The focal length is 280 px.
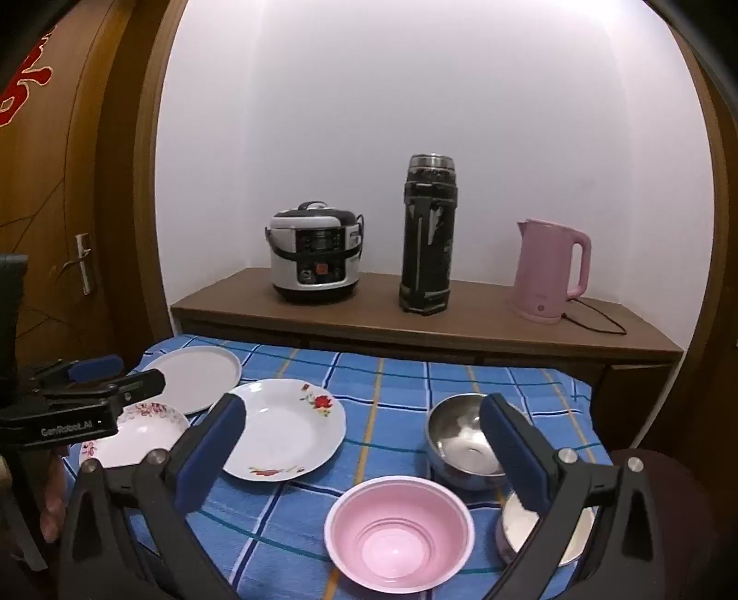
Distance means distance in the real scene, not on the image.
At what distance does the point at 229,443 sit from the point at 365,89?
37.66 inches

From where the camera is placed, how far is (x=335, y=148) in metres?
0.770

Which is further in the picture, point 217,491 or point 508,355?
point 508,355

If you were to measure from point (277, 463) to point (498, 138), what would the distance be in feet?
3.101

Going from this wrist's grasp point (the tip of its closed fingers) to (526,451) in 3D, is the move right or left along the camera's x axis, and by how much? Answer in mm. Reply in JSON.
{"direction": "right", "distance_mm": 50}

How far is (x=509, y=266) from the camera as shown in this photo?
0.795 m

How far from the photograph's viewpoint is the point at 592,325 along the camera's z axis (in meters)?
0.543

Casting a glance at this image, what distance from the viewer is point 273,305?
24.09 inches

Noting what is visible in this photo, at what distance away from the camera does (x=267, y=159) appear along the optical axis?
0.816m

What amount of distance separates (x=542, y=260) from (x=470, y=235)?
0.996 ft

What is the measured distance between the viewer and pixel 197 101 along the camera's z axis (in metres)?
0.498

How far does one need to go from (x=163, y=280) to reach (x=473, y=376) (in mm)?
705

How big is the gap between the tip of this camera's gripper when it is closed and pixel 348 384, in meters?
0.304

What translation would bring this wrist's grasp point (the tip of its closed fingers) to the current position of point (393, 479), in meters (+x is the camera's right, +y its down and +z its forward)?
(0.028, 0.107, 0.088)

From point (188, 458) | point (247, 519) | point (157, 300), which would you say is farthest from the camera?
point (157, 300)

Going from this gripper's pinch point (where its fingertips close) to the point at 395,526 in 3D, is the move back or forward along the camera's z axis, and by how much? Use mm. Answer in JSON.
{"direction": "forward", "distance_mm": 78}

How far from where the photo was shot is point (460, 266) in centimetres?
83.1

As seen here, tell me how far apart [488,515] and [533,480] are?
0.739ft

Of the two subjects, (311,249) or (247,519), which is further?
(311,249)

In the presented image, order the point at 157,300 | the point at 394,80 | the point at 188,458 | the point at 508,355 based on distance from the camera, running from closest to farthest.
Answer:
the point at 188,458, the point at 508,355, the point at 157,300, the point at 394,80

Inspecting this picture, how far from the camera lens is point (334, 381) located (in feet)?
1.417

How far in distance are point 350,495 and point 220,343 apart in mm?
433

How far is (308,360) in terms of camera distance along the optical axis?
0.486 metres

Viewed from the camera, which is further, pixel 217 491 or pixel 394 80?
pixel 394 80

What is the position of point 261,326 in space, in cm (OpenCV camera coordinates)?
(-20.6, 2.3, 56.6)

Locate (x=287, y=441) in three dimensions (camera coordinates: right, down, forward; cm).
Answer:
(-8.9, 15.3, 31.0)

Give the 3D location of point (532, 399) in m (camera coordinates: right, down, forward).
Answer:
(0.276, 0.135, 0.378)
